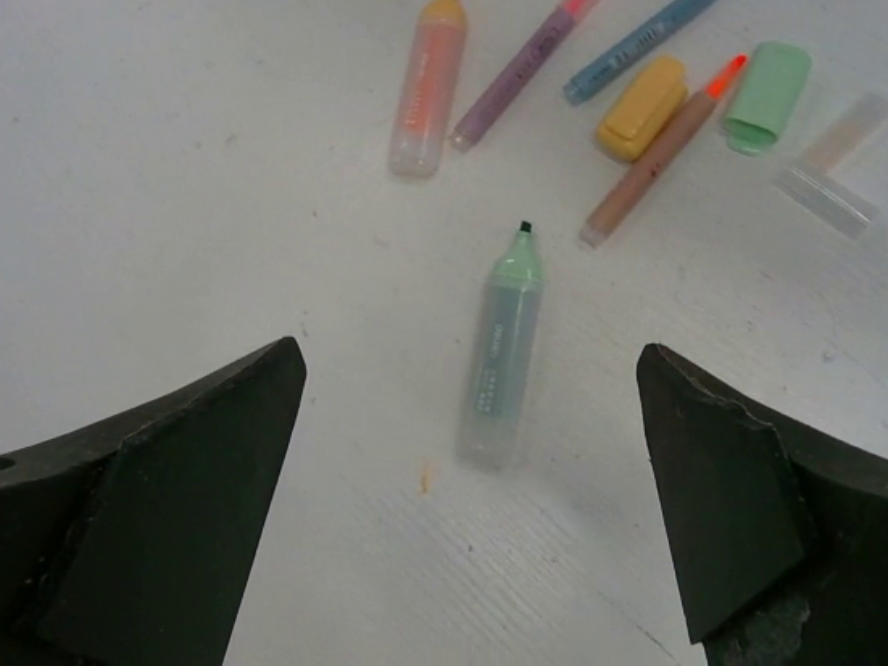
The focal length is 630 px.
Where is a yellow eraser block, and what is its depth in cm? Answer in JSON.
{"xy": [658, 92], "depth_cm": 26.7}
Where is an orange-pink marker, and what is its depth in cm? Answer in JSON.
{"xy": [421, 124], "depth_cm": 29.2}
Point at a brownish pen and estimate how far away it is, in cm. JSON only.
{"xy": [697, 110], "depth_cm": 26.9}
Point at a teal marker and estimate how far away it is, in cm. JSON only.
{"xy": [492, 412], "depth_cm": 25.7}
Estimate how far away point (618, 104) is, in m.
0.270
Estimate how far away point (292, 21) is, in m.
0.334
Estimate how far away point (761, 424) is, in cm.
9.4
